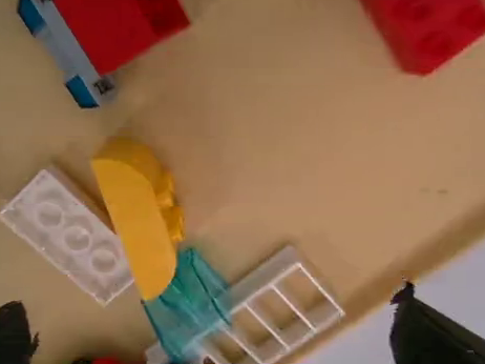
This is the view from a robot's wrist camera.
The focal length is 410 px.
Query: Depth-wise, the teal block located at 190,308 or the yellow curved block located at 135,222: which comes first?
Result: It looks like the yellow curved block is nearer.
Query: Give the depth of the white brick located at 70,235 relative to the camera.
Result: Maybe 18.4 cm.
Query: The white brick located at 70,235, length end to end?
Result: Maybe 6.4 cm.
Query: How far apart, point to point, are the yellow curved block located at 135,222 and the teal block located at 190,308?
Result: Around 5.4 cm, point to point.
